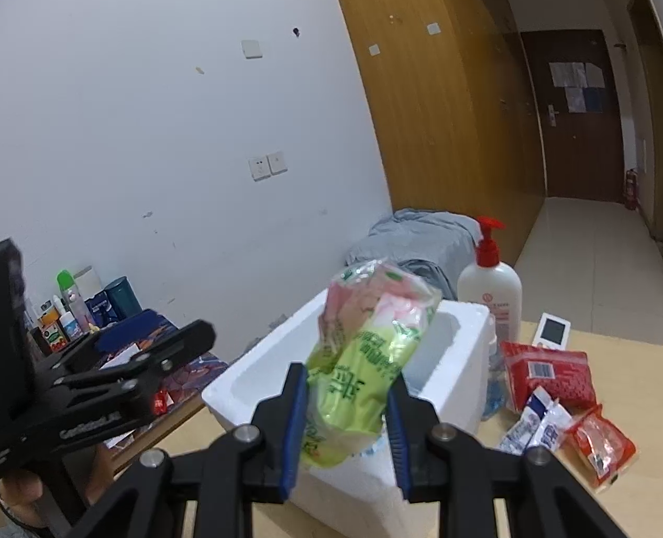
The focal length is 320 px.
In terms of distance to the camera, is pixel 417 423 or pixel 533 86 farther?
pixel 533 86

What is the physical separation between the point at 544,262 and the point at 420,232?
1176mm

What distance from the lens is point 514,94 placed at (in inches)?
76.34

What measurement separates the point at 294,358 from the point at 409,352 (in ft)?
0.642

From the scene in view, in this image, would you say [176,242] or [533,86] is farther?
[533,86]

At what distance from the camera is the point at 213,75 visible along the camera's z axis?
1.005 m

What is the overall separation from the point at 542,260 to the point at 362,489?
94.69 inches

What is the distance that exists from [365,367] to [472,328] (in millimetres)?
142

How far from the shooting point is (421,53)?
1284 mm

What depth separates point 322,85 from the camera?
1383mm

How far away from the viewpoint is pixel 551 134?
111.61 inches

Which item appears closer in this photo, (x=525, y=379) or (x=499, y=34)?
(x=525, y=379)

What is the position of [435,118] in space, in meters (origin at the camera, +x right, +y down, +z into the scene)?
(0.512, -0.764, 1.421)

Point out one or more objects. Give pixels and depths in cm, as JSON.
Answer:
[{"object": "foam box", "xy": [360, 503], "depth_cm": 12.6}]

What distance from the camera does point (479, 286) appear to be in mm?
332

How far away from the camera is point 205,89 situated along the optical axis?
0.993 meters

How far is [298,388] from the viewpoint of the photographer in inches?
4.04

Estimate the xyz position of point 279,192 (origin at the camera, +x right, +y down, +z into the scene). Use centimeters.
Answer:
(-21.5, -31.9, 129.8)
